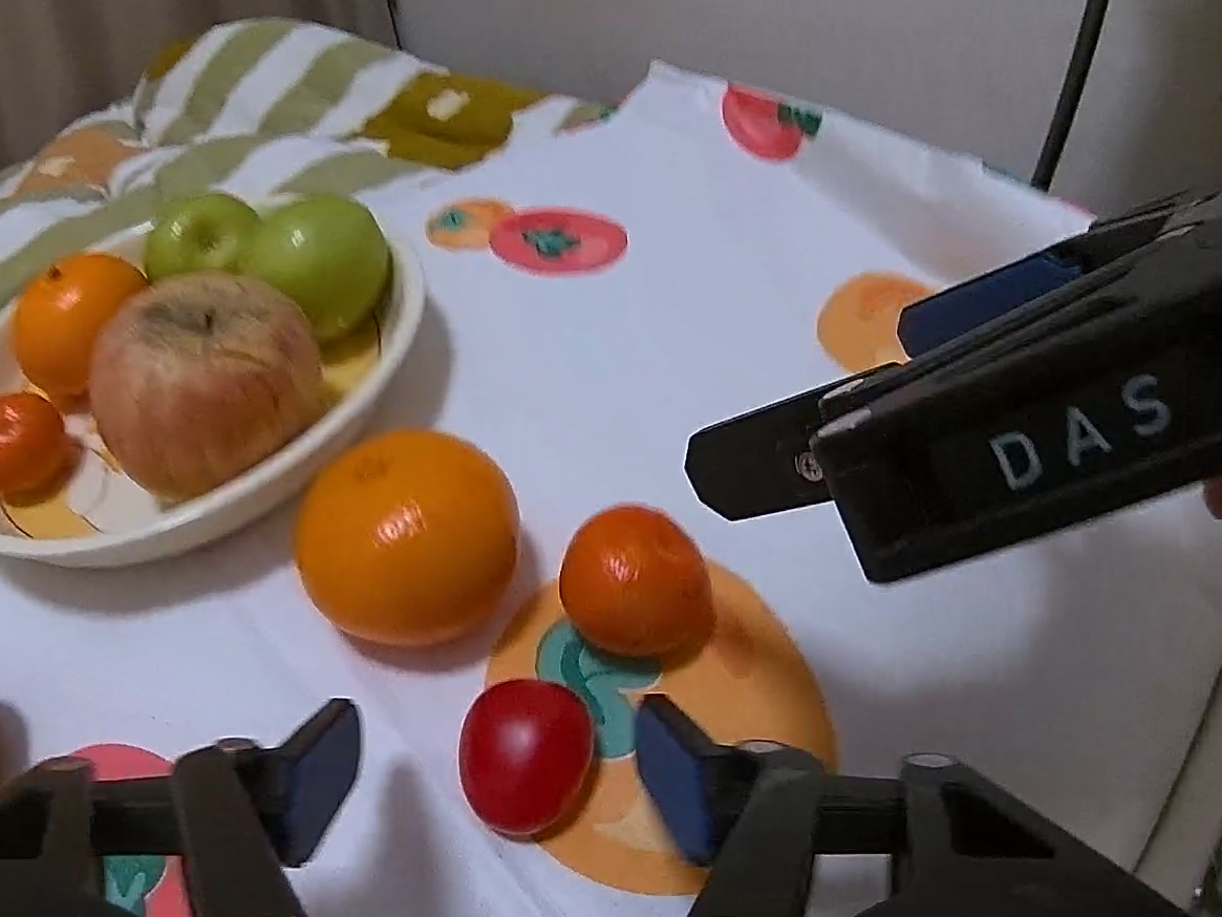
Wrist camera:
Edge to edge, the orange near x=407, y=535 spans 5.7 cm.
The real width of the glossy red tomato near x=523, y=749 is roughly 3.0 cm.
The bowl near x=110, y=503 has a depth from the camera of 24.8 cm.
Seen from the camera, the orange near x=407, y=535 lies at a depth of 18.5 cm.
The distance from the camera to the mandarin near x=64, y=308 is 25.6 cm.
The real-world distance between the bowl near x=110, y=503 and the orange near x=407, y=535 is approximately 12.9 cm.
